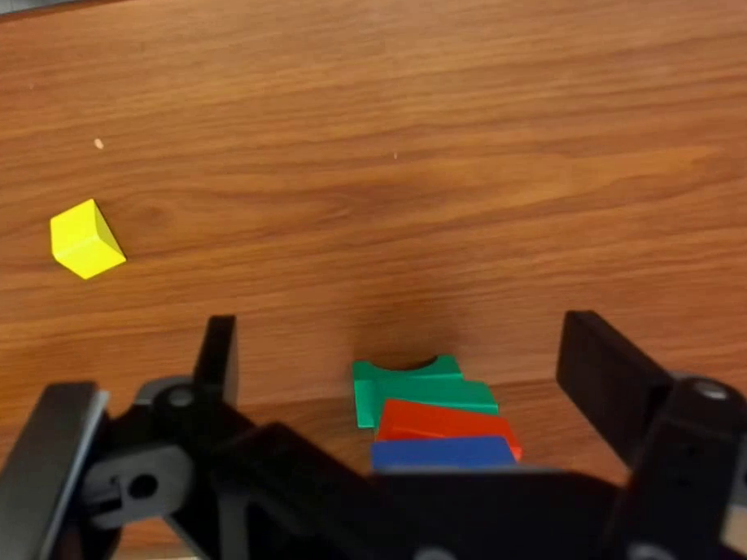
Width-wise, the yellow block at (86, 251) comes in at 0.034m.
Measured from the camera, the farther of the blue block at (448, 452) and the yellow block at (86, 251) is the yellow block.
